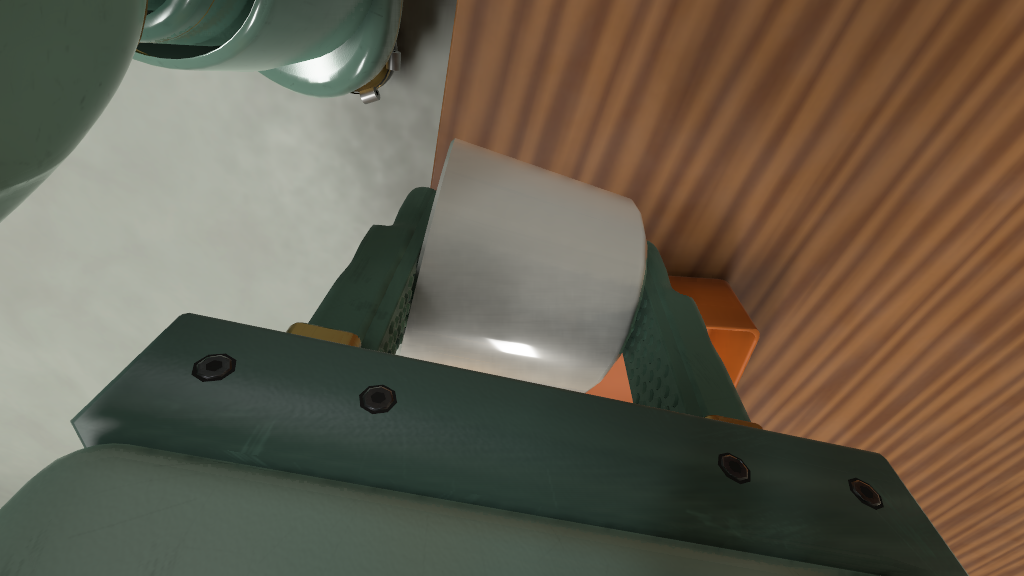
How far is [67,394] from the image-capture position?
169.3 cm

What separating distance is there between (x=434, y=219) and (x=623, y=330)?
0.188 feet

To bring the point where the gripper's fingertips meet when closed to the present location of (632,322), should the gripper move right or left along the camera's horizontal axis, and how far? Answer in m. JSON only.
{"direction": "right", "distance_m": 0.026}

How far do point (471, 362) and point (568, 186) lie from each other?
0.186 ft

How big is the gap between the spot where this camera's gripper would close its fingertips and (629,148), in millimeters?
213

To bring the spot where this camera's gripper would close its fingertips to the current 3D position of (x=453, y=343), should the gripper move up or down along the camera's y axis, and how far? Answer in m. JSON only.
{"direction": "down", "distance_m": 0.031}

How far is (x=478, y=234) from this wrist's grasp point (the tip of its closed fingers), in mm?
43

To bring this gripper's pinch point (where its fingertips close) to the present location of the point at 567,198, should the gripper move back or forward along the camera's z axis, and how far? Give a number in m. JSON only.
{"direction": "back", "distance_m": 0.028}

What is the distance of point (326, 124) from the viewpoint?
3.553 feet

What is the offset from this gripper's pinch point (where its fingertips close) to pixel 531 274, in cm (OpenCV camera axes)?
(-0.1, 1.3, -3.8)

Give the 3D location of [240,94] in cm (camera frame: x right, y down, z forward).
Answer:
(-63.5, -45.2, 105.4)

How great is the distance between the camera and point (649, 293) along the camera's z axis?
122 millimetres

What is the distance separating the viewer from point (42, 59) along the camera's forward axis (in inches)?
10.16

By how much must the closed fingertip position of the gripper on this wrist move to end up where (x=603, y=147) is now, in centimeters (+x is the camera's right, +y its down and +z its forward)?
(6.1, -8.7, 17.9)

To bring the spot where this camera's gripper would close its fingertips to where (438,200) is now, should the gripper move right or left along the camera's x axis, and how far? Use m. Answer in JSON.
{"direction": "left", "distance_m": 0.024}

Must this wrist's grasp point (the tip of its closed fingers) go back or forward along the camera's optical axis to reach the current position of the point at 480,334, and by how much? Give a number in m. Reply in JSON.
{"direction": "back", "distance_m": 0.035}

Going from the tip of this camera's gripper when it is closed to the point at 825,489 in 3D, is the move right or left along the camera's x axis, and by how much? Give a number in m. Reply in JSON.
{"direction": "right", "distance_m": 0.039}

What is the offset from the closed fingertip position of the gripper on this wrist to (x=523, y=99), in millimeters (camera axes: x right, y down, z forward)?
(2, -115, 163)

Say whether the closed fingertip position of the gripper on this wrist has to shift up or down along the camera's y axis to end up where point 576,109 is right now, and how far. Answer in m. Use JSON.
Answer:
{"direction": "up", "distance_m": 0.109}

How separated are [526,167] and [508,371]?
0.192 ft
